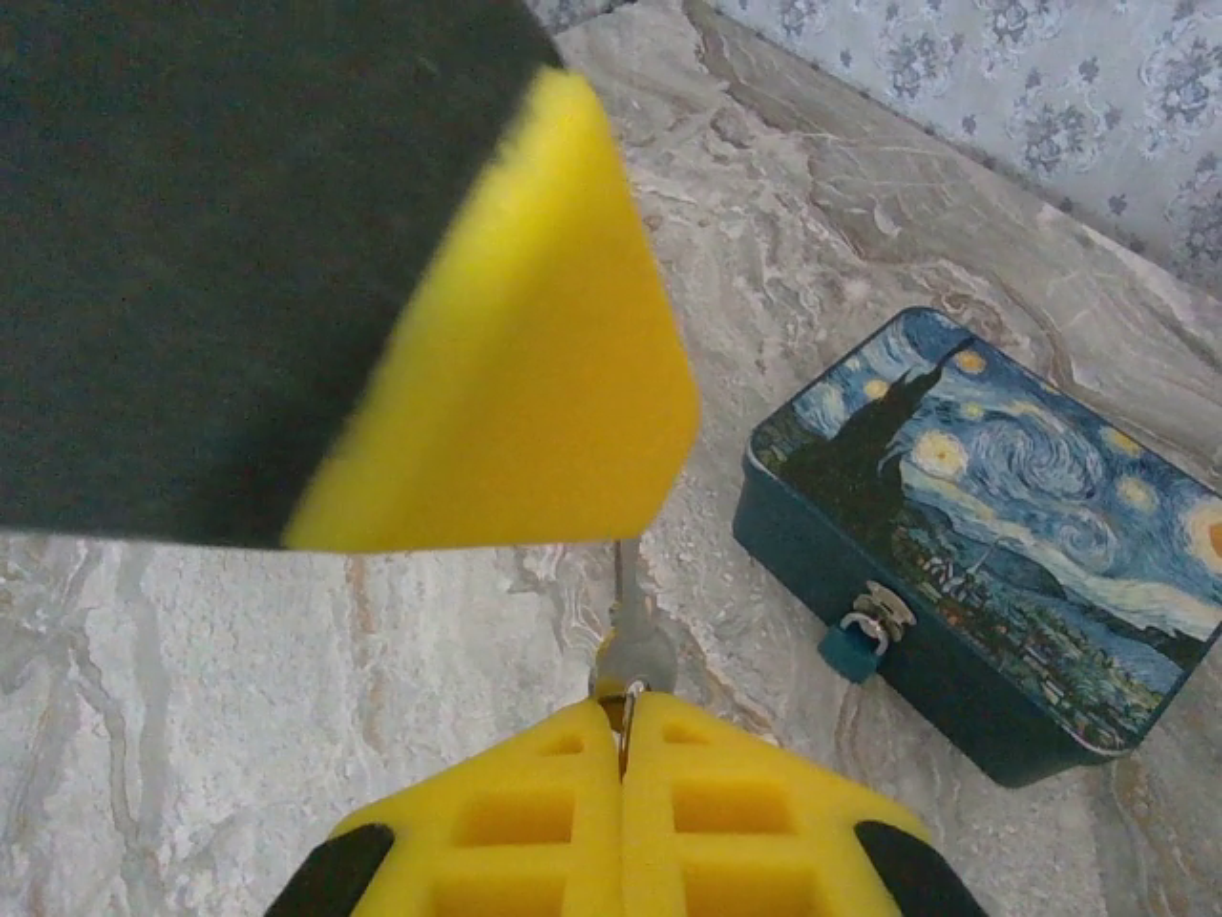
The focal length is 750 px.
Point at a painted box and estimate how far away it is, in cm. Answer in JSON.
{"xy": [993, 537], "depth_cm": 28.7}
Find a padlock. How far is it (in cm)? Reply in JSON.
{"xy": [854, 648], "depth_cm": 31.6}
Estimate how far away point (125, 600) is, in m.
0.358
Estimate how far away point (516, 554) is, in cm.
36.8
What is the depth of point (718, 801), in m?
0.072
